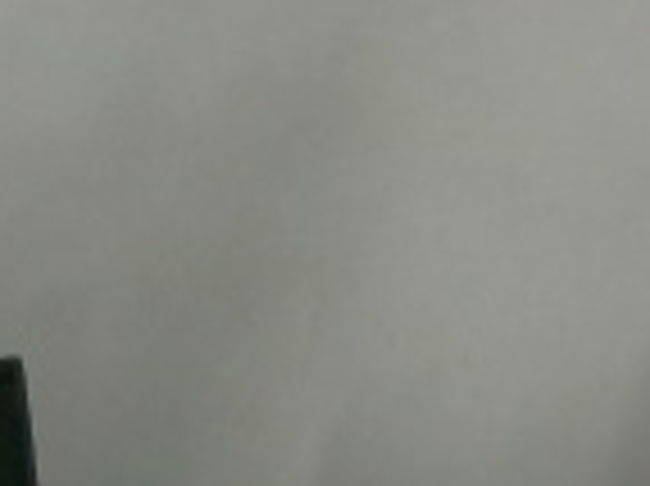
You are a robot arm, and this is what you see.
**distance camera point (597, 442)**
Roughly 0.141 metres from the viewpoint.

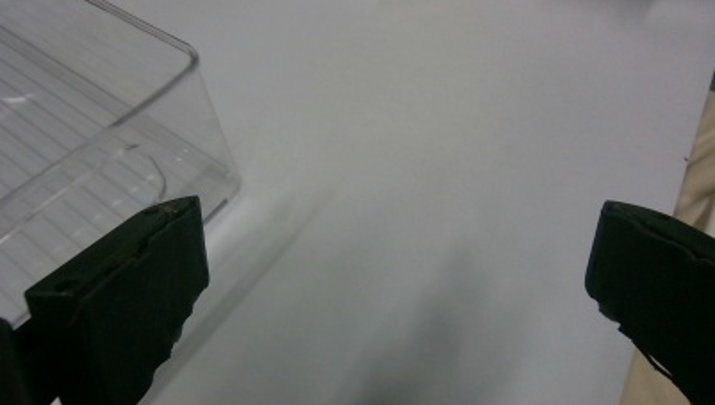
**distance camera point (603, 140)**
Roughly 0.224 metres from the viewpoint.

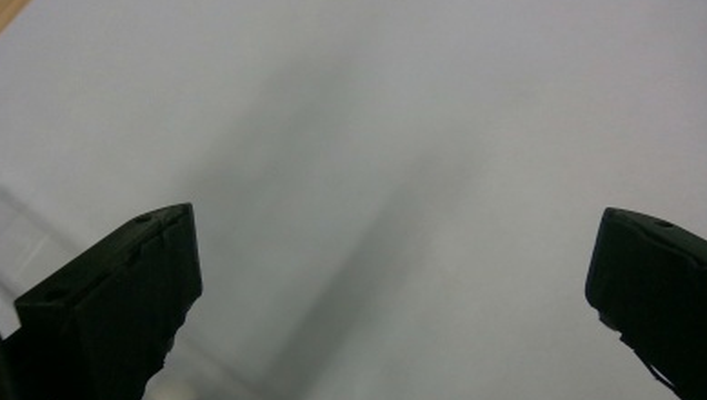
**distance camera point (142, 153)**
Roughly 0.222 metres from the viewpoint.

